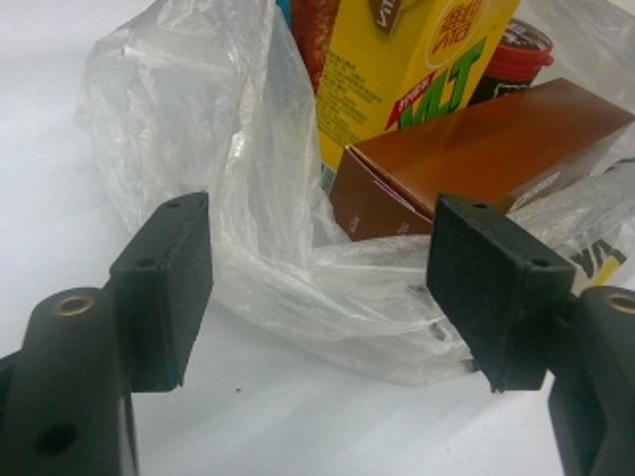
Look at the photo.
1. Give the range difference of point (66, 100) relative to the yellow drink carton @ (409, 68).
Around 7.3 cm, I think.
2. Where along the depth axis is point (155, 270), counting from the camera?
I'd say 7.1 cm.
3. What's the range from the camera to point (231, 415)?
It's roughly 13.7 cm from the lens.
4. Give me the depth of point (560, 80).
That's 26.5 cm.
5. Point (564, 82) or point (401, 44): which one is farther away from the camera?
Point (564, 82), by depth.
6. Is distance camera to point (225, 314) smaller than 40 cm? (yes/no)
Yes.
